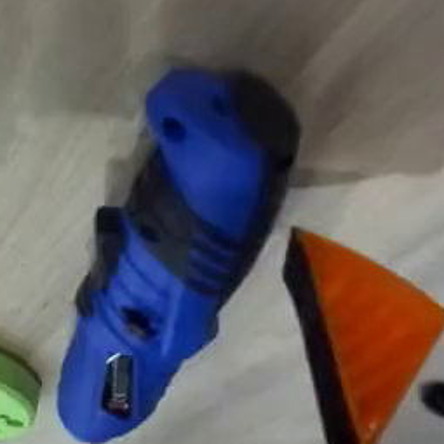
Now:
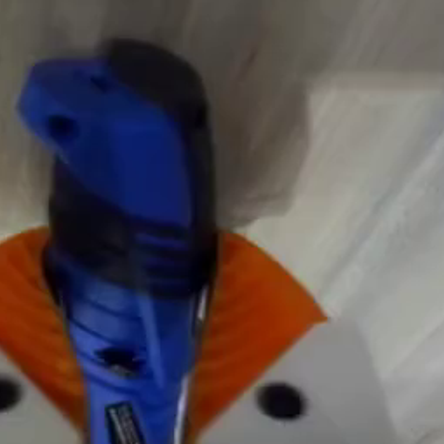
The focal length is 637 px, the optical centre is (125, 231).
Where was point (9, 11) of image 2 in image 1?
[156, 27]
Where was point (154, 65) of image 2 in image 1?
[265, 107]
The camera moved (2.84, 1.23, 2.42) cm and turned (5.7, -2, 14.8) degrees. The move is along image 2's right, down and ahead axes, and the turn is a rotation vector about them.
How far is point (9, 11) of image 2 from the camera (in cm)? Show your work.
Match in image 1: (156, 27)
Lens distortion: small
With the camera's turn undone = (156, 27) rotated by (-5.7, 2, -14.8) degrees = (133, 90)
Shift in x = 133 − 9 = 124 px
Pixels from centre = 133 − 125 = 8 px
Depth = (focal length × move right − pixels from centre × move ahead) ÷ shift = (637 × 2.84 − 8 × 2.42) ÷ 124 = (1809.08 − 19.36) ÷ 124 = 1789.72 ÷ 124 = 14.4 cm
